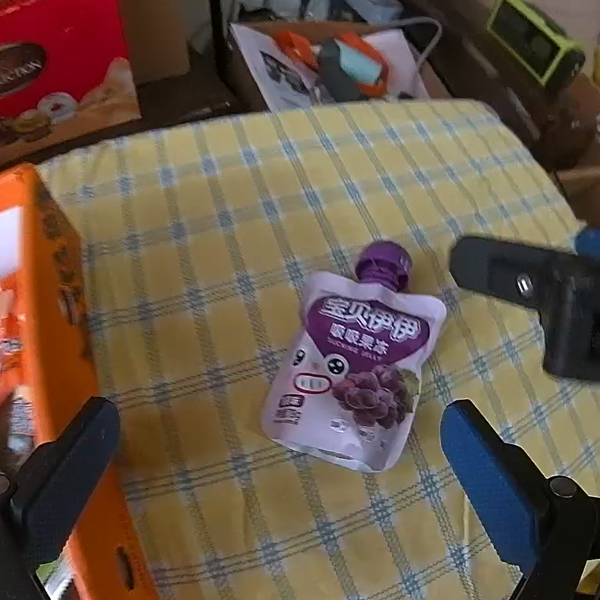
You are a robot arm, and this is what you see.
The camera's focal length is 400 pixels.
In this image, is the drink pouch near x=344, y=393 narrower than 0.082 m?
Yes
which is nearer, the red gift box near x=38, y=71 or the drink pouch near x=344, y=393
The drink pouch
